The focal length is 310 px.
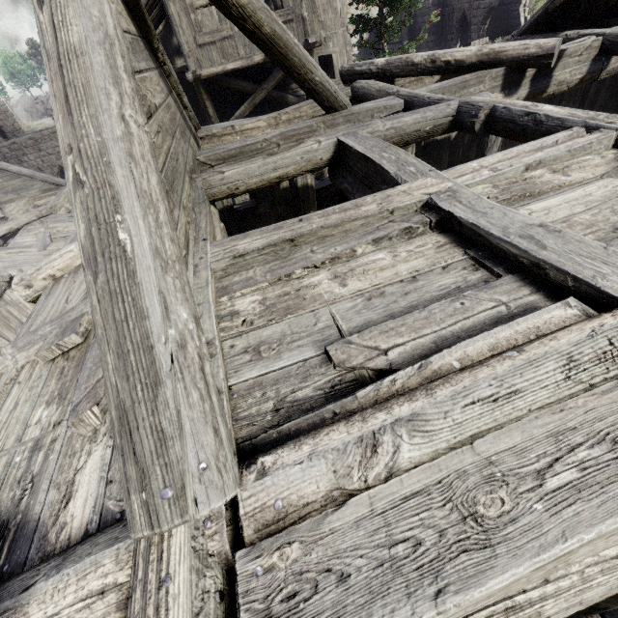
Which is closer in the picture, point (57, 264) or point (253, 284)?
point (253, 284)

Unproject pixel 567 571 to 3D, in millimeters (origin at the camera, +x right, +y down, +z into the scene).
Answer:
(1028, 1043, 1229)

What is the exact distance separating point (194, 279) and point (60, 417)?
4.46 feet

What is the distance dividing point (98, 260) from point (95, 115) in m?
0.79

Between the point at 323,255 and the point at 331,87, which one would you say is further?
the point at 331,87

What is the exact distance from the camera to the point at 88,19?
1.75 metres

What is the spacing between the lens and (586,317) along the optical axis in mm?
1603

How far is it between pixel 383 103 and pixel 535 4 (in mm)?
34398

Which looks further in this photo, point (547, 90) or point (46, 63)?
point (547, 90)

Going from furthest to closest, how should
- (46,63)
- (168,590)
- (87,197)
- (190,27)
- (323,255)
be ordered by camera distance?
(190,27) > (323,255) > (46,63) > (87,197) > (168,590)

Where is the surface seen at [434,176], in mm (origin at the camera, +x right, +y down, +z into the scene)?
(1292, -1372, 3193)

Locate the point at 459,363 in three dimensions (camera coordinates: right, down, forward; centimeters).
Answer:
(77, 28, 159)

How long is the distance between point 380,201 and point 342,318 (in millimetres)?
1468

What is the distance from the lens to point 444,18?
960 inches

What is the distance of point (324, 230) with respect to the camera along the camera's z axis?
9.21 ft

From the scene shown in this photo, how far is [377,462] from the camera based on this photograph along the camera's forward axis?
126 centimetres

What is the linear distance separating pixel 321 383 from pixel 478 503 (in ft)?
3.07

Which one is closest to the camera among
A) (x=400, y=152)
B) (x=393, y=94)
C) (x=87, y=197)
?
(x=87, y=197)

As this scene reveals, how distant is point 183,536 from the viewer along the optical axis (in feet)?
3.87

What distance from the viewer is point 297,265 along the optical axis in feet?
8.62

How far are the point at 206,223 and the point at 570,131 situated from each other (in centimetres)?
393

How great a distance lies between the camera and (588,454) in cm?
114

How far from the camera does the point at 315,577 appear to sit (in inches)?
41.4
